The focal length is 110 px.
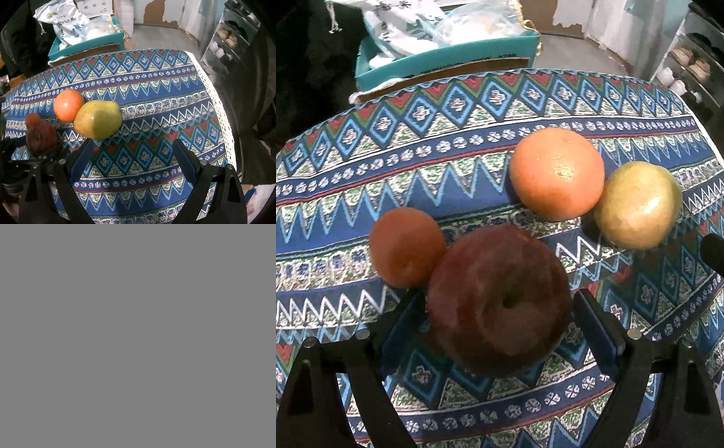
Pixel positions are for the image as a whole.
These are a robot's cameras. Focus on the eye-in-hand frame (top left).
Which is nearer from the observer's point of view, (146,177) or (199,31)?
(146,177)

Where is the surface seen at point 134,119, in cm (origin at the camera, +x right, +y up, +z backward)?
(0.3, -1.6, -19.5)

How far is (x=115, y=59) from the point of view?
232 millimetres

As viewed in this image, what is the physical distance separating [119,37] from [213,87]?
0.389 meters

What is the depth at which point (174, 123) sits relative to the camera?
188 millimetres

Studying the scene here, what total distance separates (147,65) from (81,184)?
11.16 inches

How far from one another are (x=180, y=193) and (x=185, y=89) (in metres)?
0.208

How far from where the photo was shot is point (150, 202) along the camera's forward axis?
0.126 meters

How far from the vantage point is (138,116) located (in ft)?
0.648

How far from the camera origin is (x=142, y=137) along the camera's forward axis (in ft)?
0.599

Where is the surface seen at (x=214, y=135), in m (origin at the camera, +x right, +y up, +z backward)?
(0.158, -0.048, -0.160)

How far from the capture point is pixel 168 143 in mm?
175

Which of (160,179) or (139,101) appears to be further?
(139,101)

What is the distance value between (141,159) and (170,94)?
0.141m

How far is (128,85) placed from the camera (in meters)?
0.224

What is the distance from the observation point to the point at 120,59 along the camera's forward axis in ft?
0.762

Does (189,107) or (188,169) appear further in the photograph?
(189,107)
